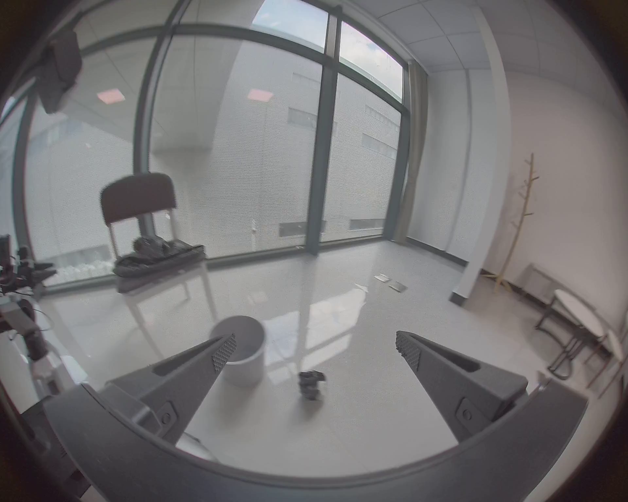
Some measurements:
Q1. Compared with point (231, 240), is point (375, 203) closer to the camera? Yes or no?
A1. no

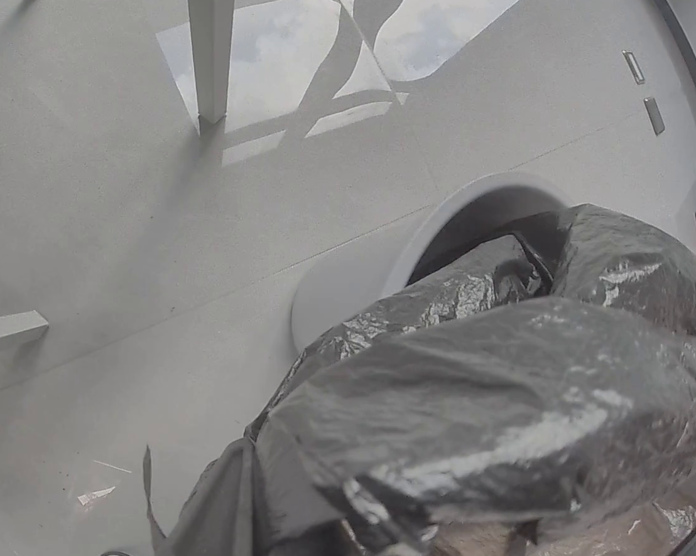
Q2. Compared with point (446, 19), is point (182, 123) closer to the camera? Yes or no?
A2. yes

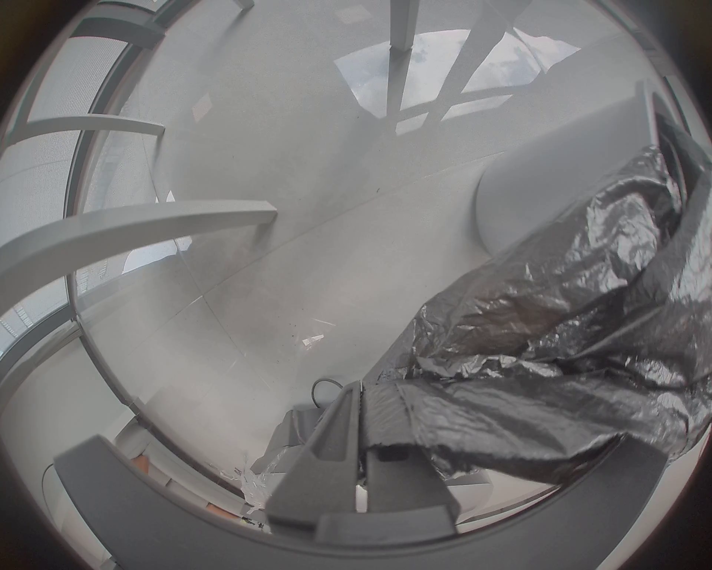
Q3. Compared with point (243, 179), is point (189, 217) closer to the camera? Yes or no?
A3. yes

